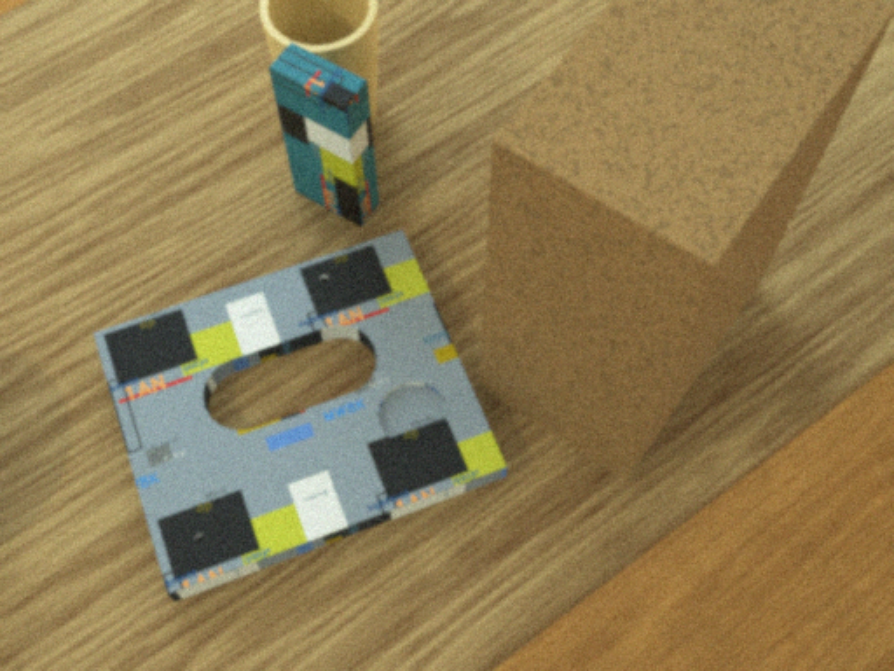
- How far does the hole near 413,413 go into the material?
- 4 millimetres.
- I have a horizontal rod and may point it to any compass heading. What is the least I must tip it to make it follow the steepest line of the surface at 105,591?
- 0°.
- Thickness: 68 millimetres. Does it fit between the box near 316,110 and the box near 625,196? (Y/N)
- Y.
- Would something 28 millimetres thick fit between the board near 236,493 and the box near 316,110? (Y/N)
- N.
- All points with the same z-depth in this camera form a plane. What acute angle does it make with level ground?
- 26°.
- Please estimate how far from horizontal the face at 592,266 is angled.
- 90°.
